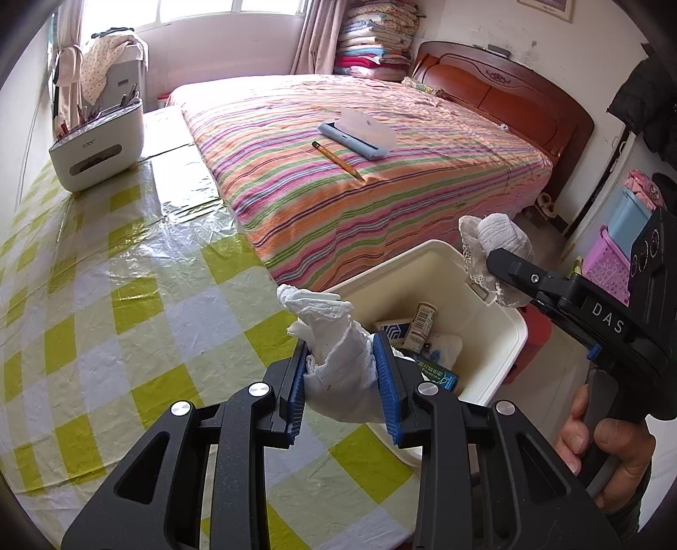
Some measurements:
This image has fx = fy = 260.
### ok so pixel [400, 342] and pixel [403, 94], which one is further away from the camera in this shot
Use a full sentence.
Between pixel [400, 342] and pixel [403, 94], the one lying at greater depth is pixel [403, 94].

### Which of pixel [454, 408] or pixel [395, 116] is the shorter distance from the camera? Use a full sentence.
Pixel [454, 408] and pixel [395, 116] differ in depth, and the closer of them is pixel [454, 408].

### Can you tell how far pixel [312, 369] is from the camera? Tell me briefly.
The photo places pixel [312, 369] at a depth of 9.5 cm.

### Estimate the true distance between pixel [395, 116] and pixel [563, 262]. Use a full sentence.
A straight line from pixel [395, 116] to pixel [563, 262] would be 150.6 cm long.

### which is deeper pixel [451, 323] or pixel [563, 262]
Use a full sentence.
Of pixel [451, 323] and pixel [563, 262], the one with the larger depth is pixel [563, 262].

